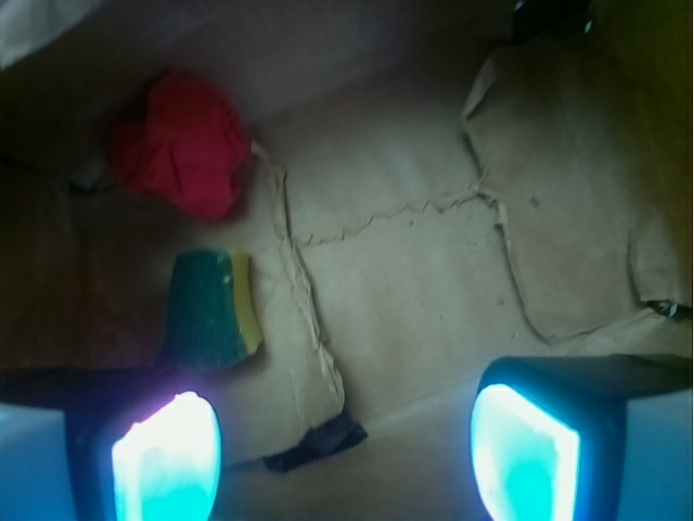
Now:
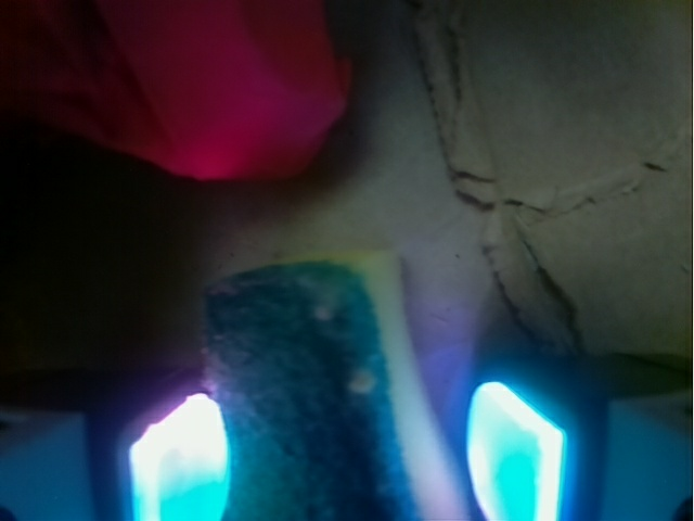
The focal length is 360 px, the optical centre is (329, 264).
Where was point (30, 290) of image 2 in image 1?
[107, 255]
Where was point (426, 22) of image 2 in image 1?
[275, 174]
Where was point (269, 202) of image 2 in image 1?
[212, 231]
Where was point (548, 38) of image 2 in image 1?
[316, 184]
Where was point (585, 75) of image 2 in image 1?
[326, 198]
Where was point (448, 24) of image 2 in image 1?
[283, 176]
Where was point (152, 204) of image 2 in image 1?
[166, 227]
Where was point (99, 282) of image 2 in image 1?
[139, 255]
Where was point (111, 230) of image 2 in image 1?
[147, 235]
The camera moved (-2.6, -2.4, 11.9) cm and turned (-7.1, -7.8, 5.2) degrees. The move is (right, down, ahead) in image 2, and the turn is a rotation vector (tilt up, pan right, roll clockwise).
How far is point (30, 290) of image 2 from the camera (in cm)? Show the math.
Same point in image 1: (107, 255)
Lens distortion: too large to triangulate
Estimated depth ~ 7.0 cm
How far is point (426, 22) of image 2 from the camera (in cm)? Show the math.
Same point in image 1: (275, 174)
Lens distortion: too large to triangulate
Estimated depth ~ 6.3 cm
